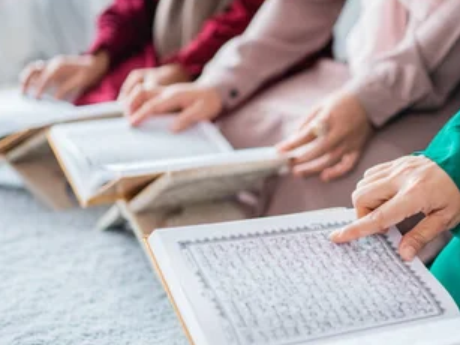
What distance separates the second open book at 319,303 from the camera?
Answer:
131.3 cm
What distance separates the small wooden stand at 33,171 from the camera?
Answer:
214.6 cm
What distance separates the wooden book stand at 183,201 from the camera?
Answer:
182.0 cm
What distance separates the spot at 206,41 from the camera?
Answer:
218.3 cm
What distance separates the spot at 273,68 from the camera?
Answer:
207.3 cm
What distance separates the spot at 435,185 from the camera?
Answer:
140.7 cm
